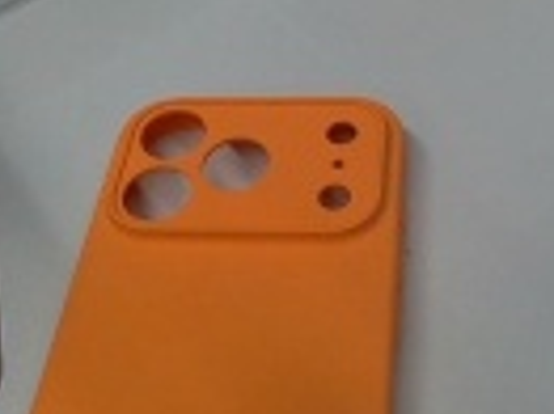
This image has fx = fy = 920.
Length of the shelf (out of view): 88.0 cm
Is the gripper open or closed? It can't be told, because no gripper is clearly visible in the photo.
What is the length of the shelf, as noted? 88.0 cm
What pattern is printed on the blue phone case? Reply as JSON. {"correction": "The phone case is orange, not blue", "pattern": "none visible, it looks plain"}
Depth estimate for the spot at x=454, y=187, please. ~232 millimeters.
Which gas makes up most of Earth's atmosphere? Nitrogen
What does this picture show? A slightly blurry view of an orange phone case with several camera cutouts, lying on a plain pale grey surface.
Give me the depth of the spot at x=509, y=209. ~226 millimeters.
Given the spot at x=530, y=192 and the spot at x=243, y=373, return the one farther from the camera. The spot at x=530, y=192.
